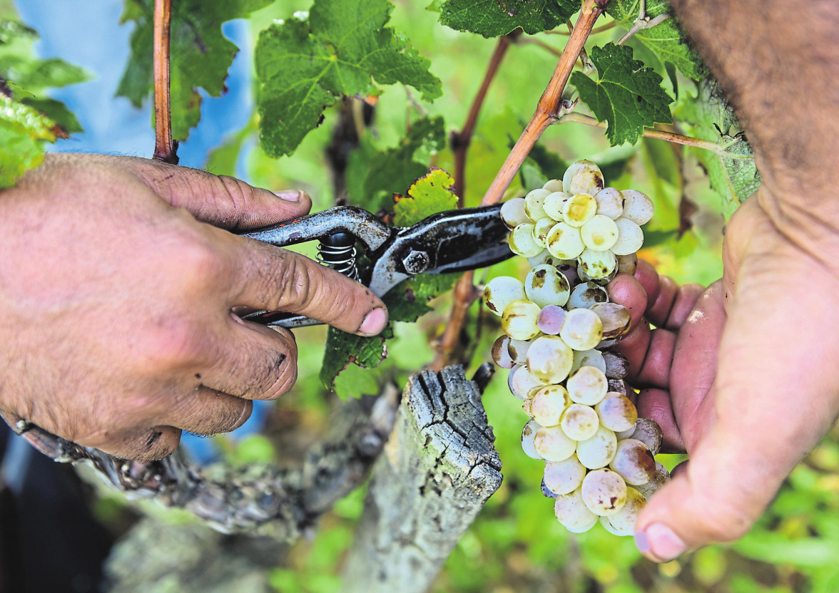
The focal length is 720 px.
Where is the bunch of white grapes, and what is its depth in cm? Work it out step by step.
Position in the image: (576, 346)
Endpoints: (568, 167), (594, 522)
Size in pixels = √((594 − 568)² + (522 − 167)²) = 356 px
True size ≈ 12.5 cm
Depth = focal length × true size ÷ size in pixels = 720 × 12.5 ÷ 356 = 25.3 cm
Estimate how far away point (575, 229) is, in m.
0.256
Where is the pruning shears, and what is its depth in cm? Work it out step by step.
Position in the image: (389, 247)
Endpoints: (245, 235), (506, 235)
Size in pixels = 506 − 245 = 261 px
True size ≈ 10.5 cm
Depth = focal length × true size ÷ size in pixels = 720 × 10.5 ÷ 261 = 29.0 cm
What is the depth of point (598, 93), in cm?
26.6
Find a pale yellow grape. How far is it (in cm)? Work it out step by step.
Position in the image: (549, 359)
Endpoints: (543, 336), (556, 383)
Size in pixels = √((556 − 543)² + (383 − 336)²) = 49 px
True size ≈ 1.7 cm
Depth = focal length × true size ÷ size in pixels = 720 × 1.7 ÷ 49 = 25.0 cm
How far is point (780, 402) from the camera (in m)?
0.213
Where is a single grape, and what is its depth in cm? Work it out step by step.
Position in the image: (633, 462)
Endpoints: (619, 440), (646, 482)
Size in pixels = √((646 − 619)² + (482 − 440)²) = 50 px
True size ≈ 1.7 cm
Depth = focal length × true size ÷ size in pixels = 720 × 1.7 ÷ 50 = 24.5 cm
